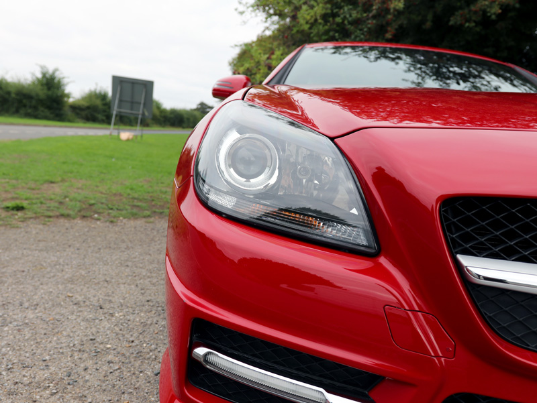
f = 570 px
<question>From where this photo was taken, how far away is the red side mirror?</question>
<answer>3.09 m from the camera.</answer>
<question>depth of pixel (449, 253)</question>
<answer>Around 2.36 m.</answer>
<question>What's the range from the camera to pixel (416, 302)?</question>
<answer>About 2.36 m.</answer>
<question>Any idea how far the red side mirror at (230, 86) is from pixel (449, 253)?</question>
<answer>My estimate is 1.46 m.</answer>
